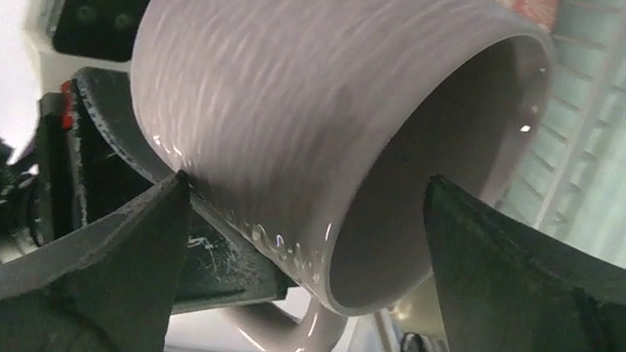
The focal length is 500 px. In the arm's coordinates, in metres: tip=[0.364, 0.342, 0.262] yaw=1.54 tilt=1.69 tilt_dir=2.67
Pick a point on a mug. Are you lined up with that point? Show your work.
Mug: pixel (315, 69)
Going straight down, the gripper lands at: (306, 182)
Error right in the image ≈ 0.043 m
Error up in the image ≈ -0.025 m (measured in the arm's xy plane; from this camera angle, the point appears above the landing spot)
Image right, in the arm's axes = (cos(yaw), sin(yaw)) = (cos(1.54), sin(1.54)) = (0.031, 1.000)
Image up, in the arm's axes = (-sin(yaw), cos(yaw)) = (-1.000, 0.031)
Move = error right × image right + error up × image up = 0.043 × (0.031, 1.000) + (-0.025) × (-1.000, 0.031) = (0.026, 0.042) m
New position = tip + move = (0.364, 0.342) + (0.026, 0.042) = (0.390, 0.384) m
Distance to move = √(0.026² + 0.042²) = 0.049 m
Lined up (within 0.02 m)? 0.049 ≥ 0.02, so no
